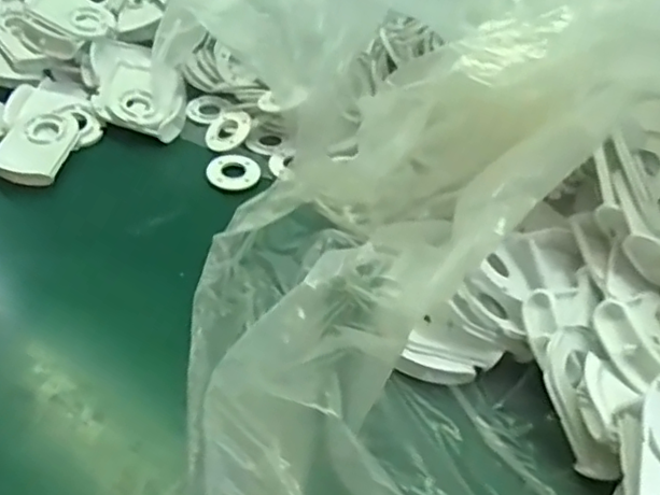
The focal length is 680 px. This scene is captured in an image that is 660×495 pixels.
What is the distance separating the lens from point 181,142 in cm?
60.6

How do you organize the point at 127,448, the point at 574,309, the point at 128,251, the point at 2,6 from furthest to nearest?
the point at 2,6 > the point at 128,251 > the point at 574,309 > the point at 127,448

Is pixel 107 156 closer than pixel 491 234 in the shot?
No

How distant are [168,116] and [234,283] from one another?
208mm

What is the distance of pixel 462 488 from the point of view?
0.398 meters

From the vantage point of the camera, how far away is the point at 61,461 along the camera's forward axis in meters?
0.386

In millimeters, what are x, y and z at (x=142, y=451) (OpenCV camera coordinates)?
(-110, 119, 393)

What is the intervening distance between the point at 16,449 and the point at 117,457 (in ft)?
0.208

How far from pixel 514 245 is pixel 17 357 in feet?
1.138

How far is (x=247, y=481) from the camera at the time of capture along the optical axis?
0.356 metres

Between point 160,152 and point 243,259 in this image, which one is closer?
point 243,259

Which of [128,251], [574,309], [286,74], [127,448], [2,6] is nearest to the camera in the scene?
[127,448]

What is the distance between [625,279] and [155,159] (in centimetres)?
38.2

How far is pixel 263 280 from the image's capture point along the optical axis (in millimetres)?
495

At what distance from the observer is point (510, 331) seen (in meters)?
0.440

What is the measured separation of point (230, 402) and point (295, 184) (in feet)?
0.591

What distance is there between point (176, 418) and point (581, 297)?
27.0cm

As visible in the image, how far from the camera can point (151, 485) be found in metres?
0.378

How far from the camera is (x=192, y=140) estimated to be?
610mm

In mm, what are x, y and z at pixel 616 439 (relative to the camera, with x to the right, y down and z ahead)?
(146, 99, 375)

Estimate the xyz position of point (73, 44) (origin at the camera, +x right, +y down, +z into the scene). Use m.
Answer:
(-0.242, -0.191, 0.612)

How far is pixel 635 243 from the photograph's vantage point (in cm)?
43.8

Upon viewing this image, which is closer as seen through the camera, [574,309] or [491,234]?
[491,234]
